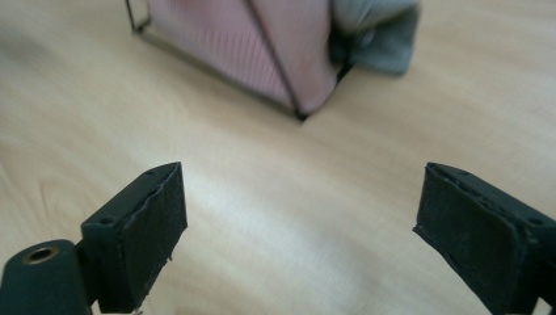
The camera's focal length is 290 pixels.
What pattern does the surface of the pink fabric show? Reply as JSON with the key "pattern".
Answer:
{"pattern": "ribbed"}
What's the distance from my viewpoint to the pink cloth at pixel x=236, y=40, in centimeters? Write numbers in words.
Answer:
eighteen centimetres
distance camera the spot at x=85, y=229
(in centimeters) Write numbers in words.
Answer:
six centimetres
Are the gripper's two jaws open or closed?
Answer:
The gripper's jaws are open, with a wide gap between them.
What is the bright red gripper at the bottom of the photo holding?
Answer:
The gripper is black rather than bright red, and it isn't holding anything.
